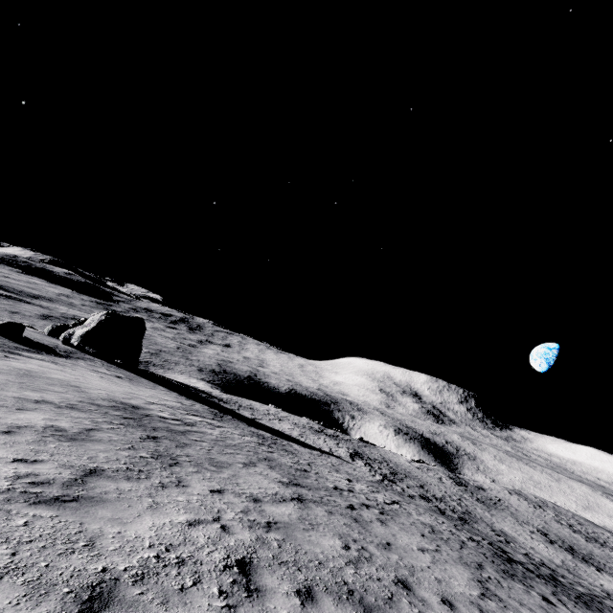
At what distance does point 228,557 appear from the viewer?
16.0ft

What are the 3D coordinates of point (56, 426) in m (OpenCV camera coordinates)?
(-7.25, 3.48, 8.87)

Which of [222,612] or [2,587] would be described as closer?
[2,587]

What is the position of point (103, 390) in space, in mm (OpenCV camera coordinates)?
(-11742, 4858, 17766)

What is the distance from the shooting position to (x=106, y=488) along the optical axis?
601 cm

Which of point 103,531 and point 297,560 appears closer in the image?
point 103,531

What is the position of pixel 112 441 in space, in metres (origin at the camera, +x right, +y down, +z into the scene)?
(-5.91, 4.10, 9.34)

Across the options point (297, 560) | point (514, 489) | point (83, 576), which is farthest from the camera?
point (514, 489)

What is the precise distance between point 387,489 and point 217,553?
2487 cm

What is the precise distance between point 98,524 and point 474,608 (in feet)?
26.6

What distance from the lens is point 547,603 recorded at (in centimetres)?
995

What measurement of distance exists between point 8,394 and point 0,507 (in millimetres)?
8966

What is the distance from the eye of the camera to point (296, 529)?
7285mm

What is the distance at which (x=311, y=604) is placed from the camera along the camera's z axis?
4.48 m

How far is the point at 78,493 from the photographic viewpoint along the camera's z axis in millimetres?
5348

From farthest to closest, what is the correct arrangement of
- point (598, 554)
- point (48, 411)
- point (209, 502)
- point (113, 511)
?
point (598, 554) → point (48, 411) → point (209, 502) → point (113, 511)

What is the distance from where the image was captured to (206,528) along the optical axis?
5676 mm

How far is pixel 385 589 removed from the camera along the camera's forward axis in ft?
19.7

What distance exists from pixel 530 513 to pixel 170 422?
54.9 meters

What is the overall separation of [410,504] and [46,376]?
23.6 meters

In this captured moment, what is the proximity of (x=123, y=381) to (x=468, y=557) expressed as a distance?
25.5 metres

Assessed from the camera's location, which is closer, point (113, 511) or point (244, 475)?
point (113, 511)

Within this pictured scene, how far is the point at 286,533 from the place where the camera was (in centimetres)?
675
